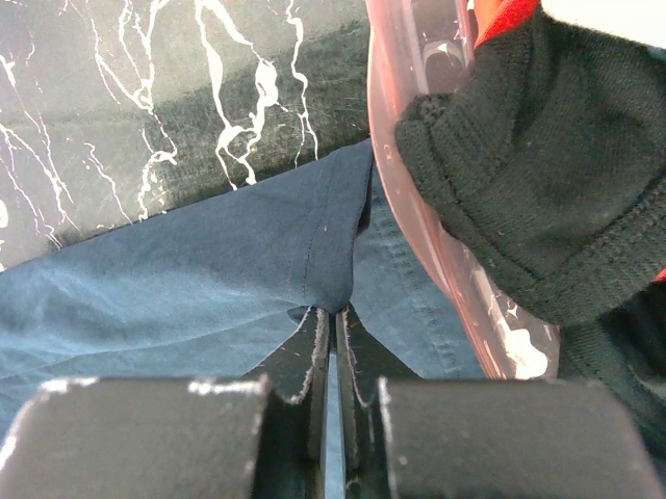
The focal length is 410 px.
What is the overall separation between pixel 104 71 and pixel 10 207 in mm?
125

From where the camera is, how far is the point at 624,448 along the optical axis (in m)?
0.030

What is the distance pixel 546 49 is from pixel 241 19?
0.489 feet

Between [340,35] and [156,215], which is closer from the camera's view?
[340,35]

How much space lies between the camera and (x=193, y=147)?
0.728 ft

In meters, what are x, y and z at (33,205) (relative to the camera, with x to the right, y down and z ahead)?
(-0.199, -0.032, 0.264)

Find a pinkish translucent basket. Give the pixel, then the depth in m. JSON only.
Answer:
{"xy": [386, 116], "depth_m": 0.081}

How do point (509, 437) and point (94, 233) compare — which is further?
point (94, 233)

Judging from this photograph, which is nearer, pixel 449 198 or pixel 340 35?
pixel 449 198

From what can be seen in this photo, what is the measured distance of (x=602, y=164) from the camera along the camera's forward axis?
8.2 centimetres

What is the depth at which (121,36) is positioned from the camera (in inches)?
8.27

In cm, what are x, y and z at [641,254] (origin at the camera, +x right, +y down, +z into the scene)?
(5.9, 0.0, 7.8)

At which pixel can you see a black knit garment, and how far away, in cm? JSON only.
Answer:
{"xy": [520, 177], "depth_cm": 7.4}

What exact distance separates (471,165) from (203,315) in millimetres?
180

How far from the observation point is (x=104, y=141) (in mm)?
234

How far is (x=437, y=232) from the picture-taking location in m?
0.089

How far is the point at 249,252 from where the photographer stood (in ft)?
0.605

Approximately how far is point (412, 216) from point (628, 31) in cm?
6.4

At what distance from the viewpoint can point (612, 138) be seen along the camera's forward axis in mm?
87
